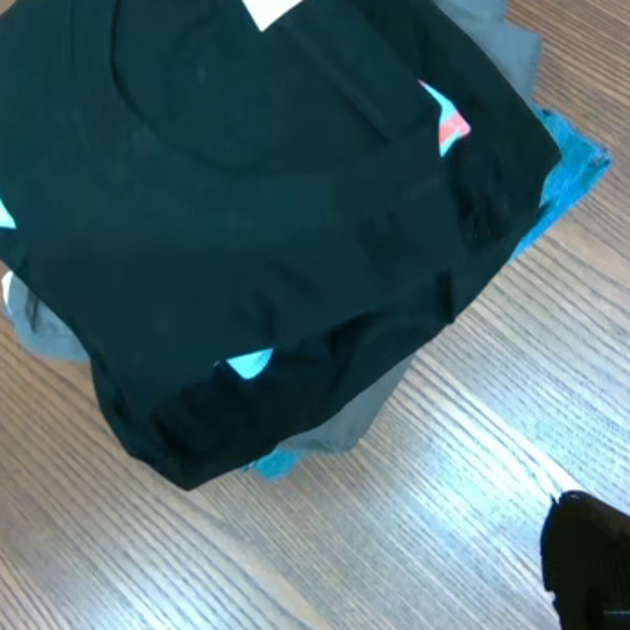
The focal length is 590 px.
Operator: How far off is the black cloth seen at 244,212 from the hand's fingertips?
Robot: ~16.3cm
